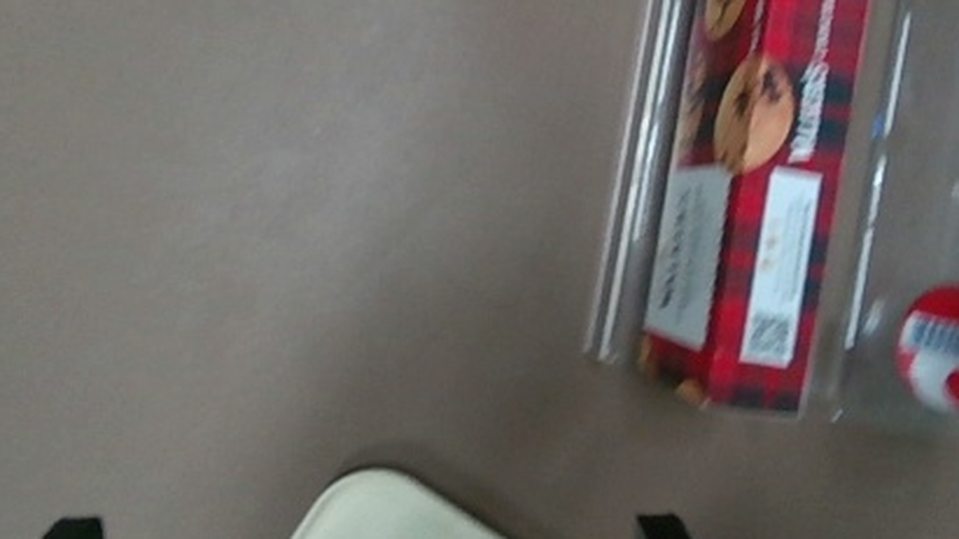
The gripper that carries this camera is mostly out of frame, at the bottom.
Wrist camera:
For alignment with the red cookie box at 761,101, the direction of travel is right.
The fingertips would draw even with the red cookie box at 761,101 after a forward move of 198 mm.
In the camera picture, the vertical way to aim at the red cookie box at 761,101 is up.
